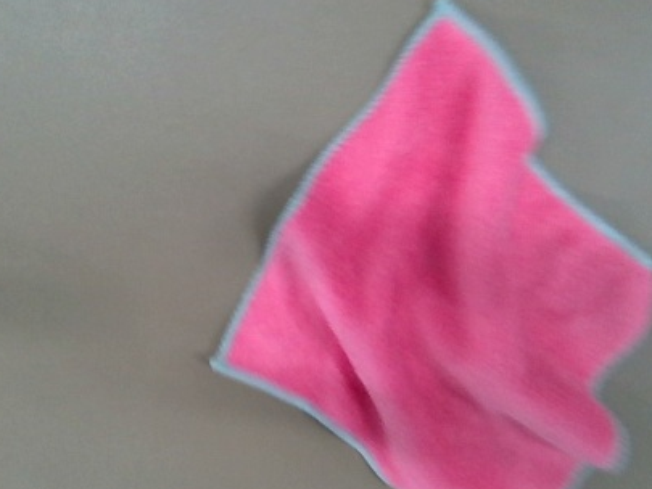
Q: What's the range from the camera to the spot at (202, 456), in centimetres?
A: That's 35.9 centimetres.
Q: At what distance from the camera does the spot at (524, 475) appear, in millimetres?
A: Close to 363 millimetres.
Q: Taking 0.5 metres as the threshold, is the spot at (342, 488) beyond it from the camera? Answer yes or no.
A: no
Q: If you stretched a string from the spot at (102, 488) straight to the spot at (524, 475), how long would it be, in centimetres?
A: My estimate is 25.2 centimetres.
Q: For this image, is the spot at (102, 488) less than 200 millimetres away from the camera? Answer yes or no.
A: no
